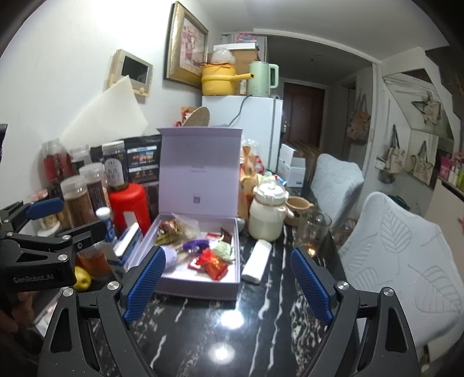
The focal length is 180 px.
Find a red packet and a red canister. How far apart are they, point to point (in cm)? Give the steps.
Red packet: pixel (215, 267), depth ≈ 35.7 cm
Red canister: pixel (131, 199), depth ≈ 37.3 cm
Gap in the image plane ≈ 24.5 cm
Depth gap = 37.3 − 35.7 = 1.6 cm
Straight-line distance = √(gap in the image plane² + depth gap²) = √(24.5² + 1.6²) = 24.6 cm
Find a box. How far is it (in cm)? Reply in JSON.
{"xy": [199, 164], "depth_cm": 47.2}
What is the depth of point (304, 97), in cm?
312.9
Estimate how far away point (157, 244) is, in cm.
43.1
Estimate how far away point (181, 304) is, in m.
0.296
